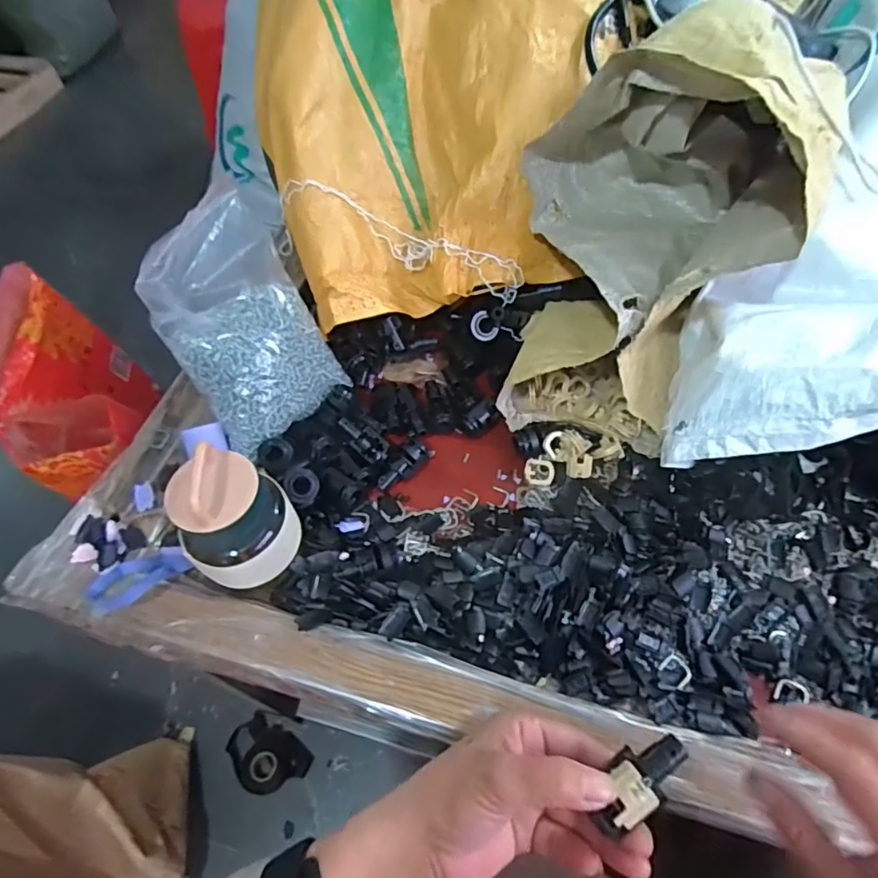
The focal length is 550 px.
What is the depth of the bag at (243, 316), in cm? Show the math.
Endpoints: (185, 215), (314, 412)
True size ~ 20.0 cm
Size in the image = sqrt((314 - 185)**2 + (412 - 215)**2) = 235 px
Distance from the camera = focal length * true size / size in the image = 550 * 20.0 / 235 = 46.8 cm
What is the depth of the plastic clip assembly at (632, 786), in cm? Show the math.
Endpoints: (670, 734), (613, 839)
True size ~ 5.5 cm
Size in the image = sqrt((670 - 613)**2 + (839 - 734)**2) = 119 px
Distance from the camera = focal length * true size / size in the image = 550 * 5.5 / 119 = 25.4 cm
